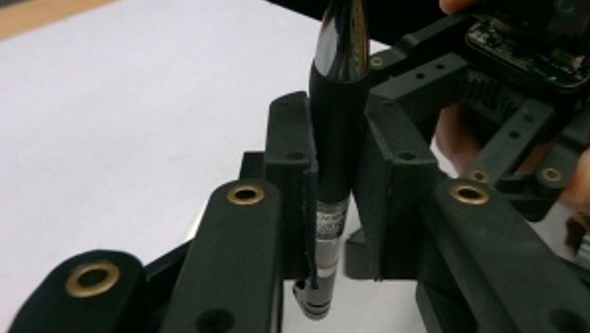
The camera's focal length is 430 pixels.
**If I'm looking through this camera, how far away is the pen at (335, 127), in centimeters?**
10.0

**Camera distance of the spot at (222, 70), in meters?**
0.406

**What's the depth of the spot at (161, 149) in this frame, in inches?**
12.5

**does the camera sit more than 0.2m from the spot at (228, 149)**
yes

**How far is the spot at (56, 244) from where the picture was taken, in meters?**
0.251

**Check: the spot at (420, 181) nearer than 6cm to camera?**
no

